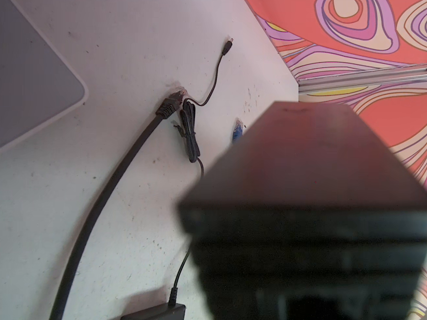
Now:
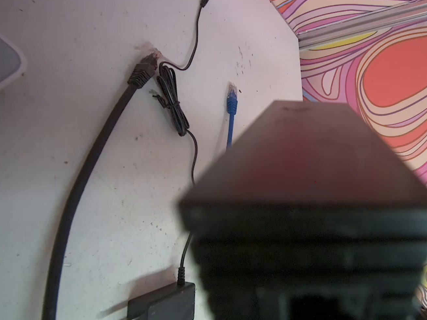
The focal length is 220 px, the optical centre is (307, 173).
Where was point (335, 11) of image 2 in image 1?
[333, 66]
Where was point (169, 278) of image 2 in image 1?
[160, 298]
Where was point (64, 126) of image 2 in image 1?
[100, 146]
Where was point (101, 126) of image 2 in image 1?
[128, 148]
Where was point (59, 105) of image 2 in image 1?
[99, 128]
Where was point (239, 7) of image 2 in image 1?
[252, 56]
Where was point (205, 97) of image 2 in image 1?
[215, 129]
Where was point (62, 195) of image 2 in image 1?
[86, 207]
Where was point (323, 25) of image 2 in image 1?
[321, 75]
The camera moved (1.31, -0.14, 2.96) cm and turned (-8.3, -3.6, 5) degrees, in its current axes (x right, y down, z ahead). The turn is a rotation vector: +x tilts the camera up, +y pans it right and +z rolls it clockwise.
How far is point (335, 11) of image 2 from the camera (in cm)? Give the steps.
Same point in image 1: (333, 66)
Lens distortion: small, but non-square pixels can throw off triangulation
Depth by eye ≈ 60.2 cm
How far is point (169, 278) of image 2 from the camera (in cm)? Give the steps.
Same point in image 1: (160, 298)
Lens distortion: small, but non-square pixels can throw off triangulation
Depth by eye ≈ 22.9 cm
